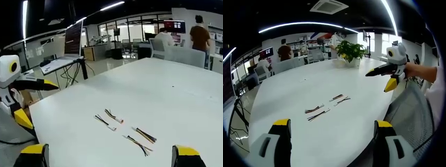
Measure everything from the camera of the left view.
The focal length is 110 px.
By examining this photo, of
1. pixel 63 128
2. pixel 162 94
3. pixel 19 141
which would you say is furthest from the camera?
pixel 162 94

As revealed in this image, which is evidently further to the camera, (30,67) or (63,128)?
(30,67)

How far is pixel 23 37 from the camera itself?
4208 mm

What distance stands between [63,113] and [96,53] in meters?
4.823

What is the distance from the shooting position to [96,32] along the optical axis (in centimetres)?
579.8

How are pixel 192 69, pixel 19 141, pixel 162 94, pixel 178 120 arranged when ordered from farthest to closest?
pixel 192 69
pixel 162 94
pixel 178 120
pixel 19 141

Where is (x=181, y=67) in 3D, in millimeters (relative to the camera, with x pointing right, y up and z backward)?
(585, 151, -811)

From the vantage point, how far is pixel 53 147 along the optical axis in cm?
25.0

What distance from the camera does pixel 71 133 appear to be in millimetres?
303

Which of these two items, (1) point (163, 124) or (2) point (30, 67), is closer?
(1) point (163, 124)

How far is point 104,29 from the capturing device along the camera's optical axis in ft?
18.567

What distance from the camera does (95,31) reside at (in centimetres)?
574.7

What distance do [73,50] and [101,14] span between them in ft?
18.635

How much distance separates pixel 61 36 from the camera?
202.93 inches

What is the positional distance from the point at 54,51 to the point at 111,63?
326.8cm

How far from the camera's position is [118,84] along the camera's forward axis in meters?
0.605

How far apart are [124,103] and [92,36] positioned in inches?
239.09

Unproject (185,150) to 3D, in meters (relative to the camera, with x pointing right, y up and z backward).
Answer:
(0.071, -0.059, -0.073)

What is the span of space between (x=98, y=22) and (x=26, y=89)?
6346 mm

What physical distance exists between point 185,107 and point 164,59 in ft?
2.840

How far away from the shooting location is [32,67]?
480.6 cm

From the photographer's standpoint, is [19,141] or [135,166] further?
[19,141]

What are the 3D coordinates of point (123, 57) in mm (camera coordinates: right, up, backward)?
(521, 1195, -4999)
